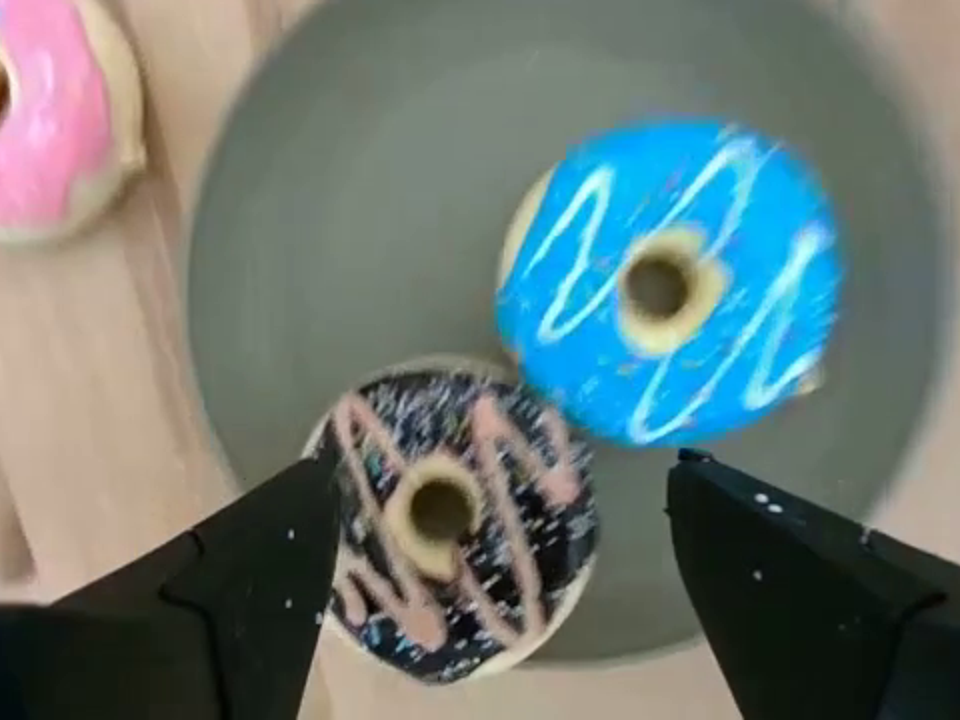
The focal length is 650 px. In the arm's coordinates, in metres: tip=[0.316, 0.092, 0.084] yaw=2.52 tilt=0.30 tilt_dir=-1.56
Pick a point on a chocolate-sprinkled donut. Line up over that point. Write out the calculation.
Chocolate-sprinkled donut: at (463, 473)
Where the gripper would land: (521, 420)
Gap right in the image ≈ -0.013 m
Gap up in the image ≈ -0.012 m
Image right, in the arm's axes = (cos(yaw), sin(yaw)) = (cos(2.52), sin(2.52)) = (-0.813, 0.582)
Image up, in the arm's axes = (-sin(yaw), cos(yaw)) = (-0.582, -0.813)
Move = gap right * image right + gap up * image up = -0.013 * (-0.813, 0.582) + (-0.012) * (-0.582, -0.813) = (0.018, 0.002) m
New position = tip + move = (0.316, 0.092) + (0.018, 0.002) = (0.334, 0.094) m
Length of the move = sqrt(0.018^2 + 0.002^2) = 0.018 m
Already lined up (within 0.02 m)? 0.018 < 0.02, so yes
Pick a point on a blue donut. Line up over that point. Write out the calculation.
Blue donut: at (685, 197)
Where the gripper would land: (521, 420)
Gap right in the image ≈ 0.035 m
Gap up in the image ≈ 0.052 m
Image right, in the arm's axes = (cos(yaw), sin(yaw)) = (cos(2.52), sin(2.52)) = (-0.813, 0.582)
Image up, in the arm's axes = (-sin(yaw), cos(yaw)) = (-0.582, -0.813)
Move = gap right * image right + gap up * image up = 0.035 * (-0.813, 0.582) + 0.052 * (-0.582, -0.813) = (-0.059, -0.022) m
New position = tip + move = (0.316, 0.092) + (-0.059, -0.022) = (0.257, 0.070) m
Length of the move = sqrt((-0.059)^2 + (-0.022)^2) = 0.063 m
Already lined up (within 0.02 m)? 0.063 >= 0.02, so no
